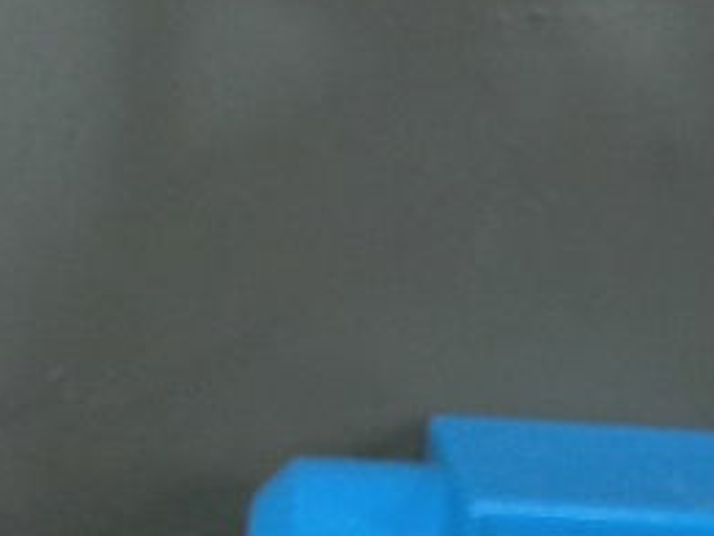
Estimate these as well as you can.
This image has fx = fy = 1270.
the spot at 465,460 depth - 0.13 meters
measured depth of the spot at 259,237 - 0.15 meters
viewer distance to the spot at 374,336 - 0.15 meters
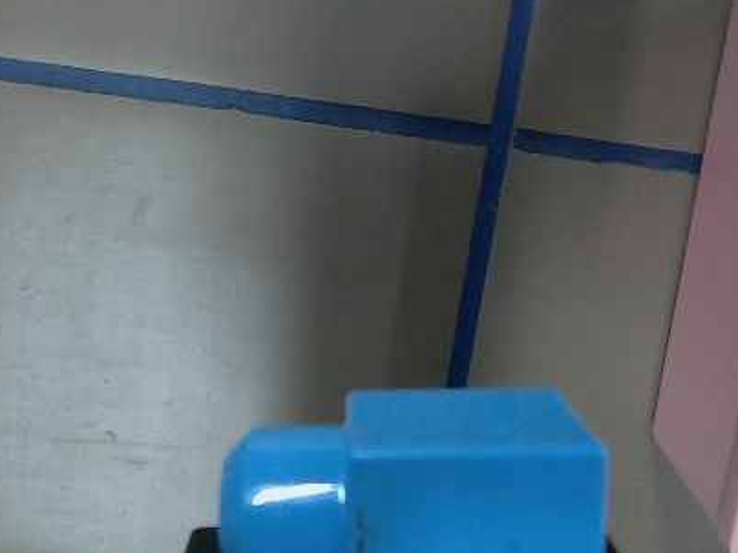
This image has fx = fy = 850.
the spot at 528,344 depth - 0.41 meters
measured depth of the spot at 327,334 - 0.40 meters
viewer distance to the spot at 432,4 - 0.37 meters
